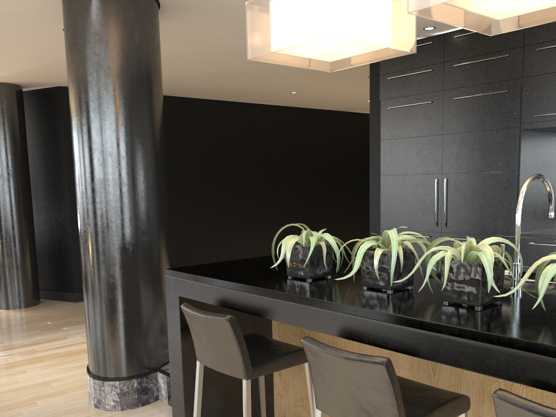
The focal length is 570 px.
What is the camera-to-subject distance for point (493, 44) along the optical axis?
4.81 meters

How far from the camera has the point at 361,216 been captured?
10971 millimetres

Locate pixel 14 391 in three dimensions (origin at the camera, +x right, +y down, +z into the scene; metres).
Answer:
(-1.95, 1.35, 4.13)

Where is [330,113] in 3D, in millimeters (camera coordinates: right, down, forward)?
(931, -1664, 10373)

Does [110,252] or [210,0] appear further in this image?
[210,0]

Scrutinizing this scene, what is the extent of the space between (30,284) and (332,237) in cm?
591

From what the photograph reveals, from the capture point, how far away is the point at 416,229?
543 centimetres

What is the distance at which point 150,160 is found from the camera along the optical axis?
3877 mm

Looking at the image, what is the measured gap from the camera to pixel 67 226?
739 centimetres

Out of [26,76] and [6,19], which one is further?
[26,76]

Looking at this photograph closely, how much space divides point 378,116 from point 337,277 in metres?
3.58

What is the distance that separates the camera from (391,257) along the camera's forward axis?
2.04 meters

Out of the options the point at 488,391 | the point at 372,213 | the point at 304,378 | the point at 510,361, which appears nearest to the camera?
the point at 510,361

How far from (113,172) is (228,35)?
1.98m

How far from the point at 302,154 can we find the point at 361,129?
1601mm

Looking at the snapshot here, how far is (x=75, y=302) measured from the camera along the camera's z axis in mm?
7384

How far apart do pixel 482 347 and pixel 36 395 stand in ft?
11.6

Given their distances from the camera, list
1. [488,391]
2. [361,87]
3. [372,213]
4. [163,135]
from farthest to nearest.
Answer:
[361,87], [372,213], [163,135], [488,391]

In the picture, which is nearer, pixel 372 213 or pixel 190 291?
pixel 190 291

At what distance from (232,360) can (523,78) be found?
3520 millimetres

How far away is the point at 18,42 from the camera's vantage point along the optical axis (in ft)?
16.8

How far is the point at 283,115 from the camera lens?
9654 mm

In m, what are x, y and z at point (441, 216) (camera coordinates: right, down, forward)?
(1.48, 0.08, 5.22)
